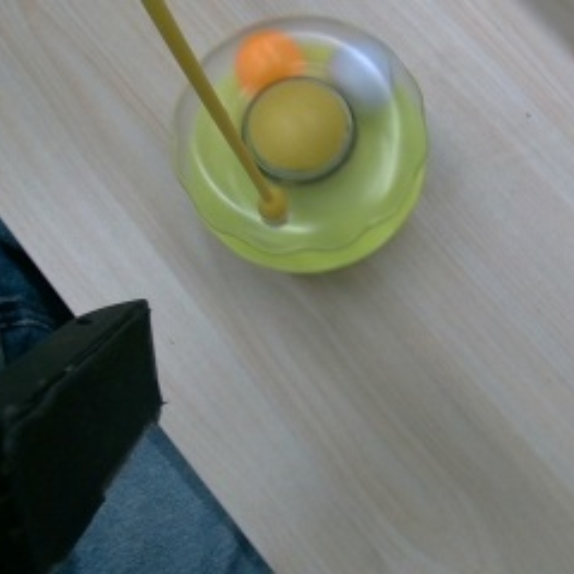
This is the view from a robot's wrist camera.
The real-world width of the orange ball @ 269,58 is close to 0.8 inches.
